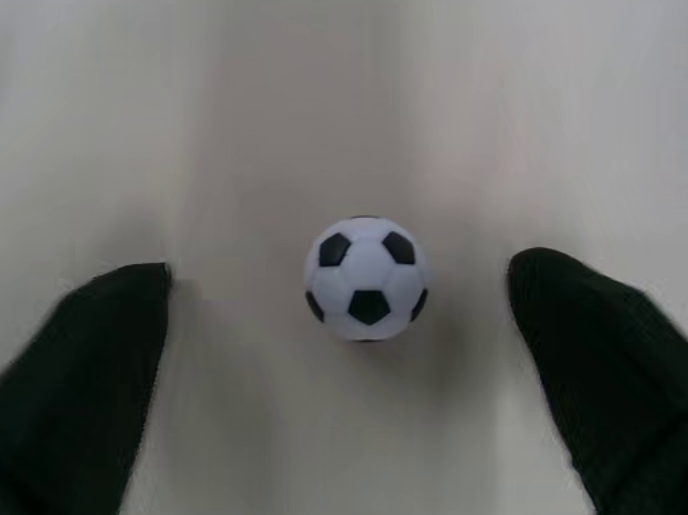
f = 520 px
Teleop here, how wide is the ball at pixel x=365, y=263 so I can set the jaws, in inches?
0.8 in

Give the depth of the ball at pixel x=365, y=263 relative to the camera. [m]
0.083 m

